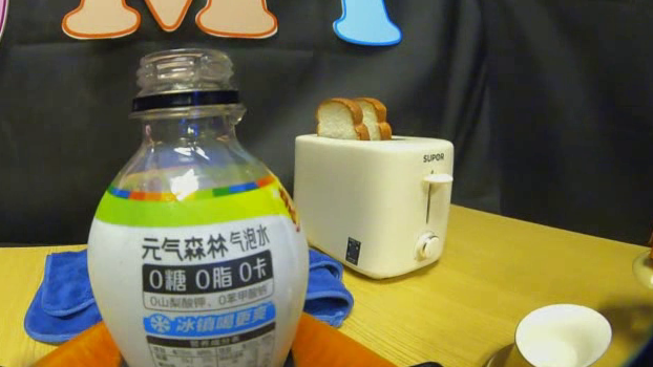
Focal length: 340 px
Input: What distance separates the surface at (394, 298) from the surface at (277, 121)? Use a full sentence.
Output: Measured point to point, the surface at (394, 298) and the surface at (277, 121) are 46.5 cm apart.
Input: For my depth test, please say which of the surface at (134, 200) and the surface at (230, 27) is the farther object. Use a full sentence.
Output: Of the surface at (134, 200) and the surface at (230, 27), the one sitting further away is the surface at (230, 27).
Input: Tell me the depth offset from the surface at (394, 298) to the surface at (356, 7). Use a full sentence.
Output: Behind the surface at (394, 298), at a greater camera distance, sits the surface at (356, 7), by 35.4 cm.
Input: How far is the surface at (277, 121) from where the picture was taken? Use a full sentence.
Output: Measured from the camera, the surface at (277, 121) is 66.3 cm away.
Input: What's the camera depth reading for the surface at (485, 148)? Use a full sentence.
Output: The z-distance from the camera to the surface at (485, 148) is 92.0 cm.
